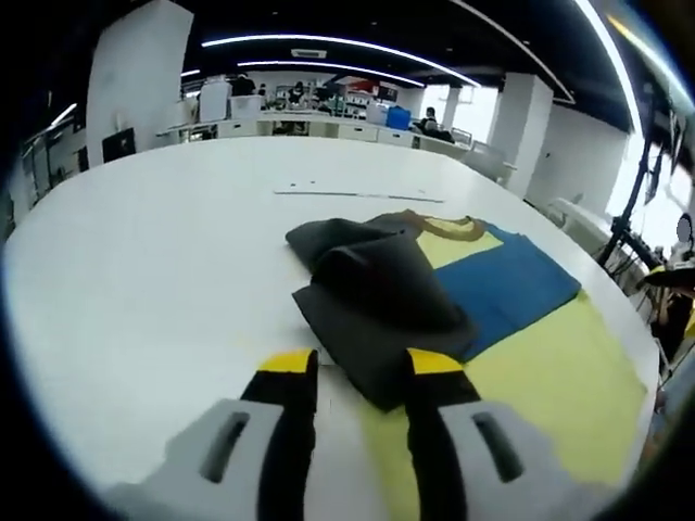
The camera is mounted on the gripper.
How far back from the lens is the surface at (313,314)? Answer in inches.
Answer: 5 in
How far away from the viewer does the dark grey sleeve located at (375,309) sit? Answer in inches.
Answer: 5 in
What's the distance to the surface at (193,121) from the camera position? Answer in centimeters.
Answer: 155 cm
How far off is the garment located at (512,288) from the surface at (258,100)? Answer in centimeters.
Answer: 233 cm
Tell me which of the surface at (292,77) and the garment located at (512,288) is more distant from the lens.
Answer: the surface at (292,77)
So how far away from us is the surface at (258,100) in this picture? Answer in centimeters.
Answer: 163 cm
